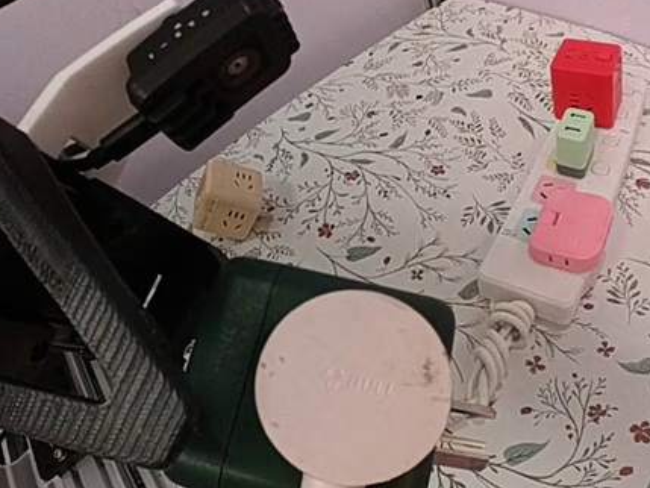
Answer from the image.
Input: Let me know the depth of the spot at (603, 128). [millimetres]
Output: 426 mm, roughly.
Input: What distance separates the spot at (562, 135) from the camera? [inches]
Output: 14.9 in.
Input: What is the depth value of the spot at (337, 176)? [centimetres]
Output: 54.6 cm from the camera.
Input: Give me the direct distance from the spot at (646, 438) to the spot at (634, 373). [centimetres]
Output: Straight line: 4.9 cm.
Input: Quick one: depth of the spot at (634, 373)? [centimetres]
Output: The camera is 31.2 cm from the spot at (634, 373).
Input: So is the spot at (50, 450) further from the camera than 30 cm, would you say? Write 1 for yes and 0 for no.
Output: 1
